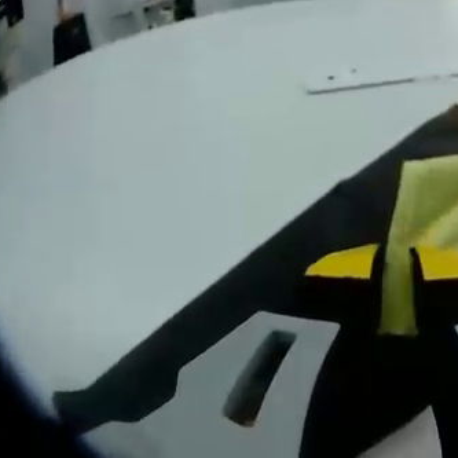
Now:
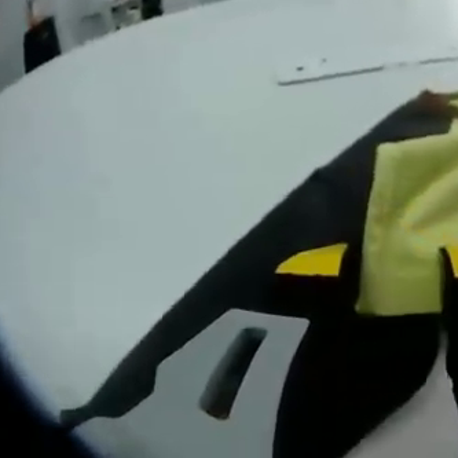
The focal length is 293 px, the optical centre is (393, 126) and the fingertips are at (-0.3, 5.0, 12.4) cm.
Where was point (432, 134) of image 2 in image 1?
out of view
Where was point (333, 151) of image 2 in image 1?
[358, 165]
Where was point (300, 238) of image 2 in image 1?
[318, 251]
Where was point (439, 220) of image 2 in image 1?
out of view
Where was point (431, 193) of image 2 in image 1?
[455, 214]
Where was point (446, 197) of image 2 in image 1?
out of view
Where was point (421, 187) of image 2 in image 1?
[445, 208]
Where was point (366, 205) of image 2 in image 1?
[389, 223]
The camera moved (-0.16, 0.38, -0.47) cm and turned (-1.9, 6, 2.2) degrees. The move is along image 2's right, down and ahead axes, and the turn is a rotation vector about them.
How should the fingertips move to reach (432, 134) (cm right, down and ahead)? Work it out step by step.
In image 1: out of view, so can't triangulate
Estimated depth ≈ 25.8 cm
Right of the camera = (x - centre x) * depth / focal length = (432 - 393) * 25.8 / 293 = 3.4 cm
Down from the camera = (y - centre y) * depth / focal length = (134 - 126) * 25.8 / 293 = 0.7 cm
From the fingertips = (right, down, depth) - fingertips = (3.4, 0.7, 25.8) - (-0.3, 5.0, 12.4) = (3.7, -4.3, 13.4) cm
Between the fingers? no
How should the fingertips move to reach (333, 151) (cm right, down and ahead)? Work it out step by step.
In image 1: (358, 165)
Lens distortion: small
Without the rotation = (358, 165) rotated by (1.9, -6, -2.2) degrees = (328, 158)
Parallax in y = 158 - 151 = 7 px, too small to triangulate
Estimated depth ≈ 24.1 cm
Right of the camera ≈ -5.0 cm
Down from the camera ≈ 2.2 cm
From the fingertips = (right, down, depth) - fingertips = (-5.0, 2.2, 24.1) - (-0.3, 5.0, 12.4) = (-4.7, -2.8, 11.7) cm
Between the fingers? no
